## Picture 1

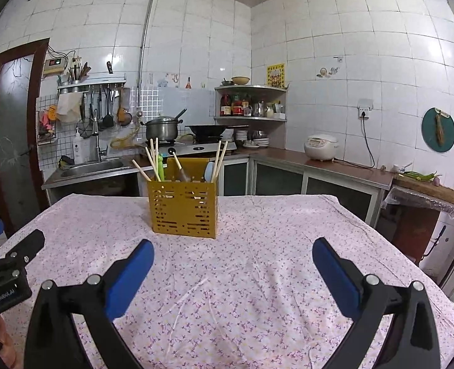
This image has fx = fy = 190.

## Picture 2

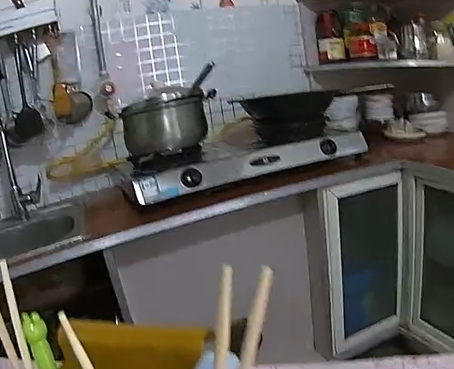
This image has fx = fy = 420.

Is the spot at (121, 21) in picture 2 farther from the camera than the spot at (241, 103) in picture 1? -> No
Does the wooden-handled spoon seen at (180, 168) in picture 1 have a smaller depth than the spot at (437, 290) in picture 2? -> Yes
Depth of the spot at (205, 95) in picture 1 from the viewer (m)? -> 1.84
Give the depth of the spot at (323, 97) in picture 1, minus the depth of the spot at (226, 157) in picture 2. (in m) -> 0.38
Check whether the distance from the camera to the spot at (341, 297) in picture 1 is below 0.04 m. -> No
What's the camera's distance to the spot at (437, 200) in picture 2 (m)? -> 1.16
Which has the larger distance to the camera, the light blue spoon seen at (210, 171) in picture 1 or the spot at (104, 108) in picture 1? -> spot at (104, 108) in picture 1
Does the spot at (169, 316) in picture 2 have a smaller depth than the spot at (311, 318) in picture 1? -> No
